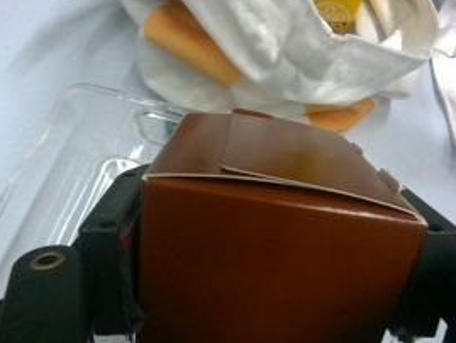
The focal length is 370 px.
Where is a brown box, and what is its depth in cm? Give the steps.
Location: (285, 230)
Edges: (142, 247), (412, 259)
Apparent size = √((412 - 142)² + (259 - 247)²) = 270 px
True size ≈ 5.5 cm
Depth = focal length · true size / apparent size = 370 · 5.5 / 270 = 7.5 cm
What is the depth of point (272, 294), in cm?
7.6
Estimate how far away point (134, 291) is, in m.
0.081
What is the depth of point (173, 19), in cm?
24.5
